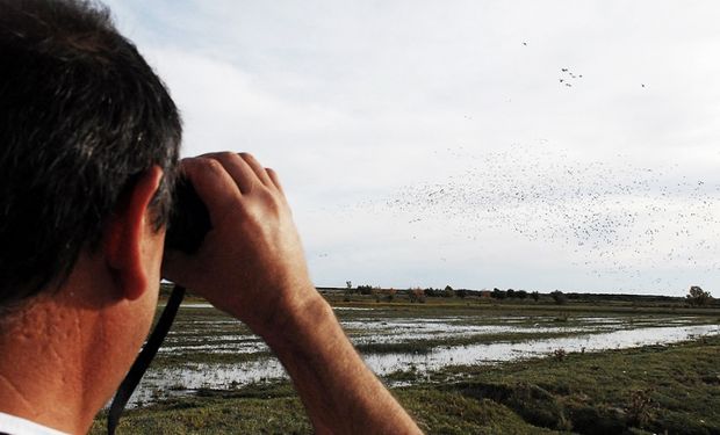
Out of the binoculars and point (23, 189), closest to the camera is point (23, 189).
The camera sees point (62, 34) at a depth of 621 mm.
Measured from the camera, point (8, 142) is 597 mm away.
